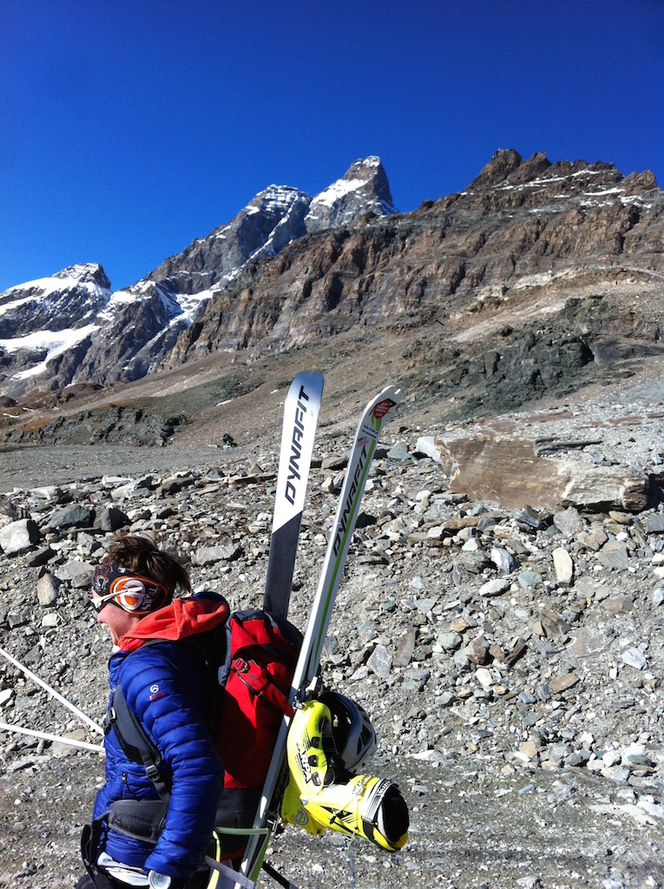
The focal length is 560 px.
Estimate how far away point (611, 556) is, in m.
5.746
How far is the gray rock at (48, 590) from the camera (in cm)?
646.5
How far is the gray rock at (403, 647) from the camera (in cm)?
527.3
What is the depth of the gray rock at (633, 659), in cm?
465.6
